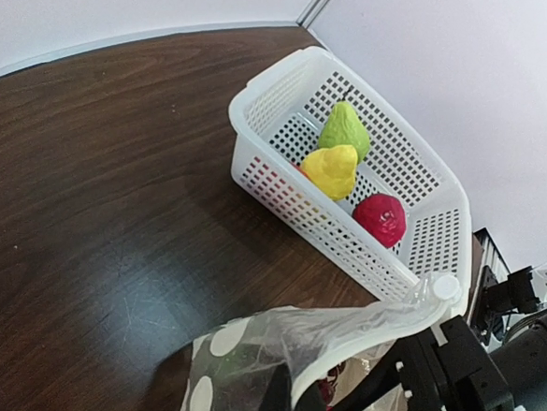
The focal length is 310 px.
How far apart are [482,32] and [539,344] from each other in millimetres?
657

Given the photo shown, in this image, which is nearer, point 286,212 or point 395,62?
point 286,212

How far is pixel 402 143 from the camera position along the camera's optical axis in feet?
1.49

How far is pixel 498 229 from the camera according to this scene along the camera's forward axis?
25.57 inches

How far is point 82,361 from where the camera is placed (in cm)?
20.2

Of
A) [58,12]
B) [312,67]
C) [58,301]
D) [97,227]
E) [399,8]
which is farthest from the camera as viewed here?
[399,8]

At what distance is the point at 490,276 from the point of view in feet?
1.90

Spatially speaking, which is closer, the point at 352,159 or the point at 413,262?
the point at 352,159

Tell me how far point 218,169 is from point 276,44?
35.7 cm

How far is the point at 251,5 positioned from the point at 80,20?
347 mm

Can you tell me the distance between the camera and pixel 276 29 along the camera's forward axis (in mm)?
609

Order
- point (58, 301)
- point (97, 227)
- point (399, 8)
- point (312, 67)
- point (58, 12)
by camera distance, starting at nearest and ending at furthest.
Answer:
point (58, 301)
point (97, 227)
point (58, 12)
point (312, 67)
point (399, 8)

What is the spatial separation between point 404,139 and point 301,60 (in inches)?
7.95

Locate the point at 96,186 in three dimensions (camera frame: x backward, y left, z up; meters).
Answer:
(-0.278, 0.175, 0.019)

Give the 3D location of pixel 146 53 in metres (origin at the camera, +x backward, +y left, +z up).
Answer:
(-0.391, 0.183, 0.216)

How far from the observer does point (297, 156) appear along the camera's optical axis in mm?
433

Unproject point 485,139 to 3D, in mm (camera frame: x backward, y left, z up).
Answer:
(-591, -478, 153)

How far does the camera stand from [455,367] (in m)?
0.11

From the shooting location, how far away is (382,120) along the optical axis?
44.8 centimetres

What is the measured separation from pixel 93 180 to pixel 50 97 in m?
0.13

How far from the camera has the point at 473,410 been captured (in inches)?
3.74

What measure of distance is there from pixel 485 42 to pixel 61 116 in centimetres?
75.1

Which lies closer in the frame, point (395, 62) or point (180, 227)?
point (180, 227)
